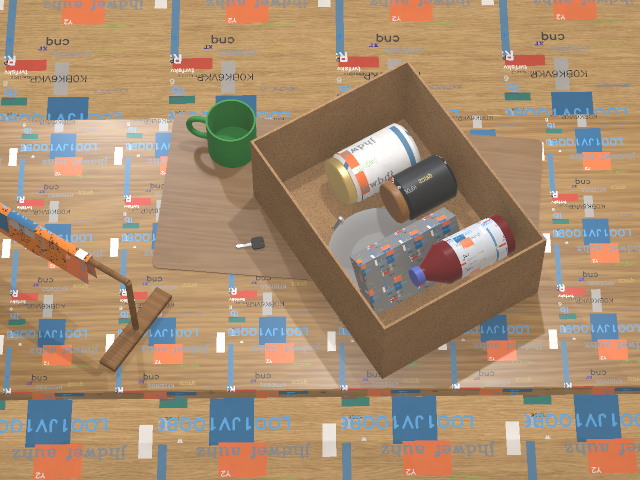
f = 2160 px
- real distance the mug seen at 227,132 to the jar seen at 418,189 (feet): 1.2
- point-to-point distance the box seen at 397,258–the point at 576,458 (feet): 3.7
- range the point at 460,102 to the point at 341,80 (feet): 0.9
- the mug seen at 227,132 distance from viewpoint (feet): 12.0
- measured depth of the bottle seen at 465,252 (feet): 11.1
- range to the point at 576,458 (feet): 14.4
- the bottle seen at 465,252 → the point at 347,390 length (feet): 0.9
- the box seen at 397,258 camera distance (feet): 11.2
